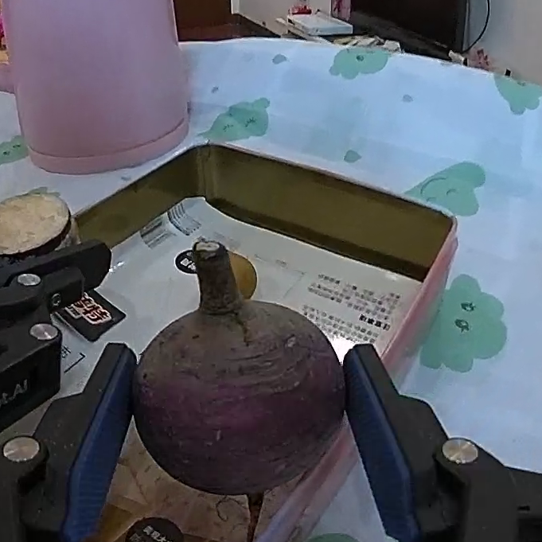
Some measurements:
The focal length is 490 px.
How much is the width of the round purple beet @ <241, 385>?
4.6 cm

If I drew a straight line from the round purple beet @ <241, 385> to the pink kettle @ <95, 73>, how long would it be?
27.6 cm

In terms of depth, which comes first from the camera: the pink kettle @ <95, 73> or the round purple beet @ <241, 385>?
The round purple beet

